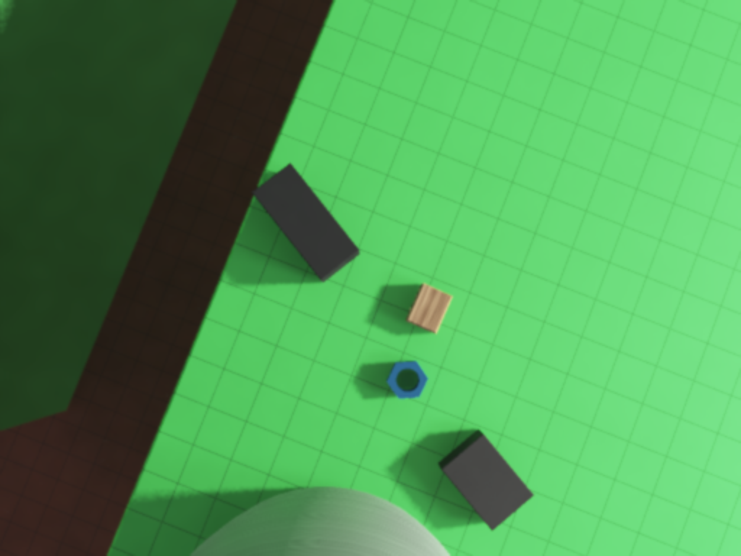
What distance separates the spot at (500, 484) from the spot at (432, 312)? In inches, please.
5.1

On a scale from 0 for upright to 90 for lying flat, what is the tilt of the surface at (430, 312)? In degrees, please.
90

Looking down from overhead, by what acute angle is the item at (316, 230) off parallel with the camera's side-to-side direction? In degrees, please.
52

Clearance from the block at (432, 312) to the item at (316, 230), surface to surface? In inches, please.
2.0

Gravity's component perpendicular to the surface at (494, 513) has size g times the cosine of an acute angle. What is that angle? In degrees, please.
0

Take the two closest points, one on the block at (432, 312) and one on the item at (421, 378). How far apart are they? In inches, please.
0.9

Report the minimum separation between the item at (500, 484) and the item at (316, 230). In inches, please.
6.0

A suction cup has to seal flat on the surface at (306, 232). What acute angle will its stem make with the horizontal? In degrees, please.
90

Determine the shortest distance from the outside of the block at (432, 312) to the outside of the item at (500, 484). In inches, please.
3.0

